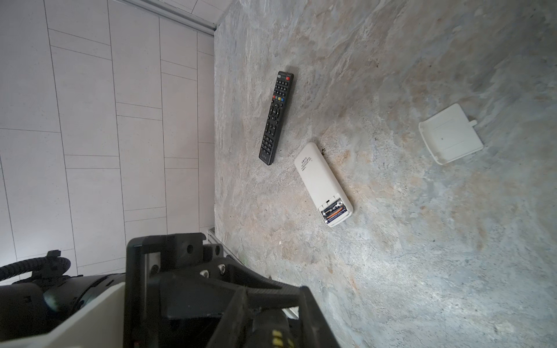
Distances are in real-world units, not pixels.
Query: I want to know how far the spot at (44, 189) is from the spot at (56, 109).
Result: 21.7 centimetres
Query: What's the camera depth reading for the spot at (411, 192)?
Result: 23.3 centimetres
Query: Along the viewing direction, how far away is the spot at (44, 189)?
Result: 56.4 centimetres
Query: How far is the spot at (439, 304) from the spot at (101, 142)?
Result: 86.2 centimetres
